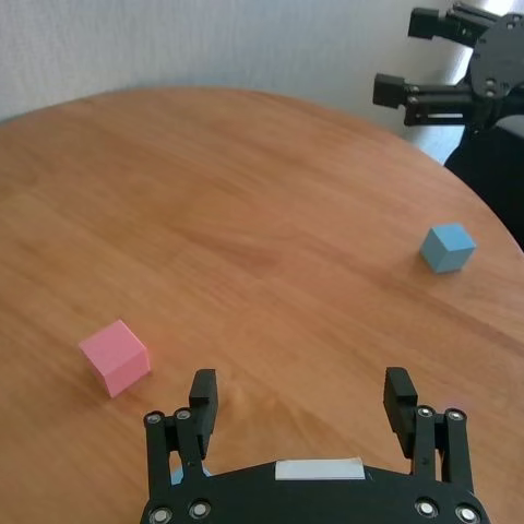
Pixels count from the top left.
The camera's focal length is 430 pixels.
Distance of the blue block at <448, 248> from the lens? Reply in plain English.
The distance between the lens and the blue block at <448, 248> is 36.5 centimetres.
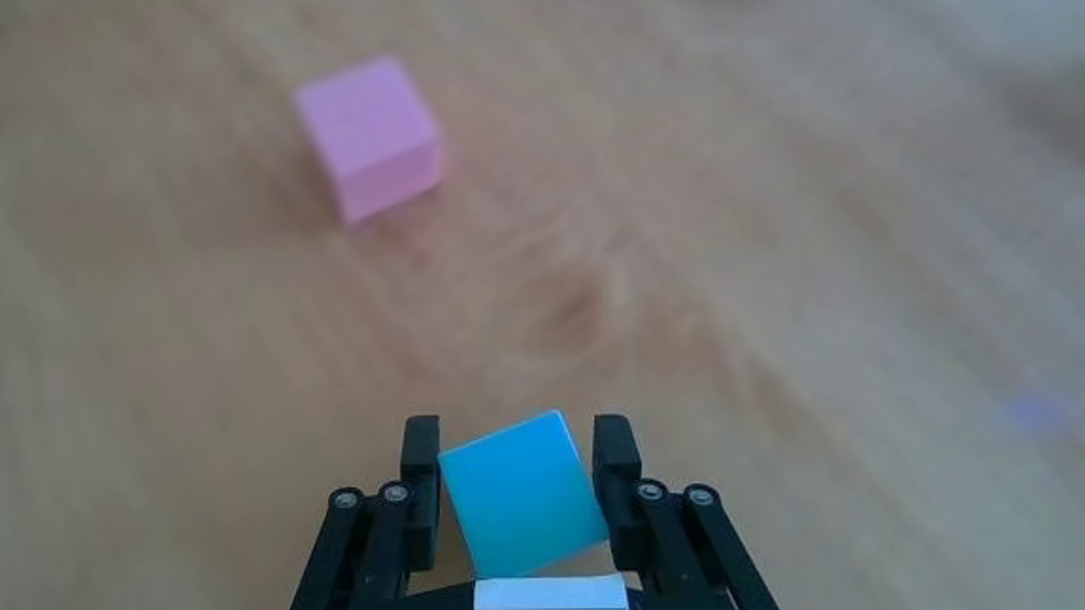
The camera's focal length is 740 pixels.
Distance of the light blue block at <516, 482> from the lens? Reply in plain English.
The distance between the lens and the light blue block at <516, 482> is 16.6 centimetres.
